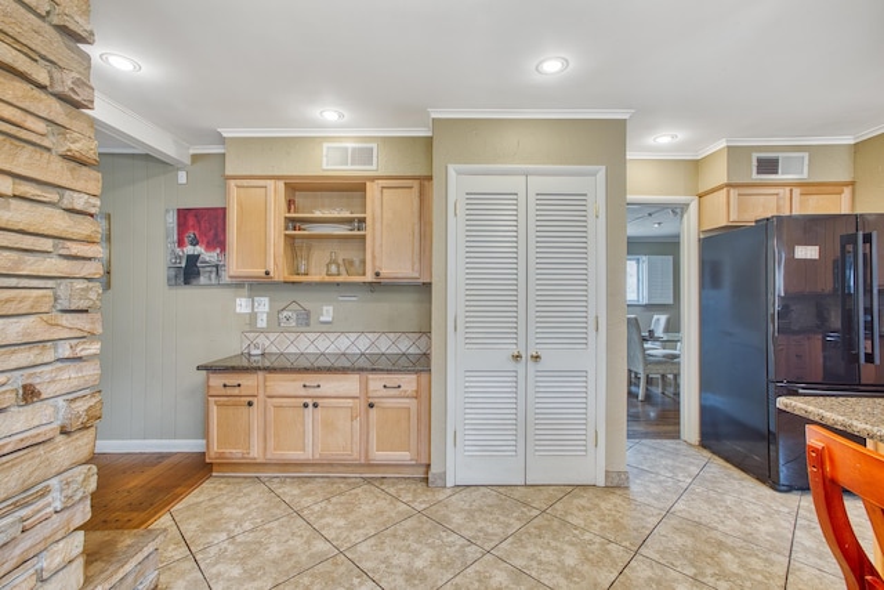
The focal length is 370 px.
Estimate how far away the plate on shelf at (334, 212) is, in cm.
294.9
